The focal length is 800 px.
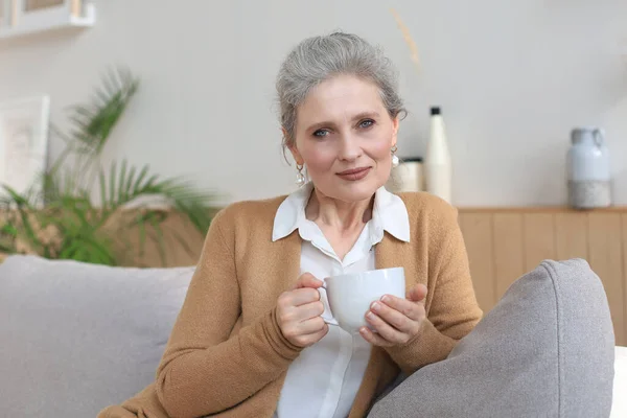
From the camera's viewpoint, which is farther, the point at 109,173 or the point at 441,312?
the point at 109,173

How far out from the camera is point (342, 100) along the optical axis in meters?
1.35

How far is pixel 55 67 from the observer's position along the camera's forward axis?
3.83m

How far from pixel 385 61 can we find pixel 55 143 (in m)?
2.74

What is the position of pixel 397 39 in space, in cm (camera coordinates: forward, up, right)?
(272, 58, 29)

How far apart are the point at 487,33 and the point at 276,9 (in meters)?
0.90

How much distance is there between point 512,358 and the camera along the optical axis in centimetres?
104

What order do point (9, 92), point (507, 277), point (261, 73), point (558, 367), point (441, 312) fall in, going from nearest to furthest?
point (558, 367) → point (441, 312) → point (507, 277) → point (261, 73) → point (9, 92)

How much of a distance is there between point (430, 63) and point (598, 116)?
1.91ft

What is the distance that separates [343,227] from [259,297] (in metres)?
0.20

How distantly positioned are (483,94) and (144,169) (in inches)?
56.4

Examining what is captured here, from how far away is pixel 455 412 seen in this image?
1062mm

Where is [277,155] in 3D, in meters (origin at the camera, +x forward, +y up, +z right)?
(3.04, 0.20, -0.14)

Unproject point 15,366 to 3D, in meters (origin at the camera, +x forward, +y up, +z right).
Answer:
(1.86, -0.36, -0.69)

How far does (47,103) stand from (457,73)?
2.16 meters

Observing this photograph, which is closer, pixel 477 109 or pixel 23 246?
pixel 477 109

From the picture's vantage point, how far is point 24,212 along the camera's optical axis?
3354 millimetres

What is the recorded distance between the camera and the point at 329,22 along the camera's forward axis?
9.49 feet

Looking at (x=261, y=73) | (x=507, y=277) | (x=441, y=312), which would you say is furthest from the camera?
(x=261, y=73)

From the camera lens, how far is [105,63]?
3615 mm

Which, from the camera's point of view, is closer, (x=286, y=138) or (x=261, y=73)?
(x=286, y=138)

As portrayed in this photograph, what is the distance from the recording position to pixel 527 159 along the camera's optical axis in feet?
8.12

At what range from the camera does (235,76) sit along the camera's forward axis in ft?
10.5
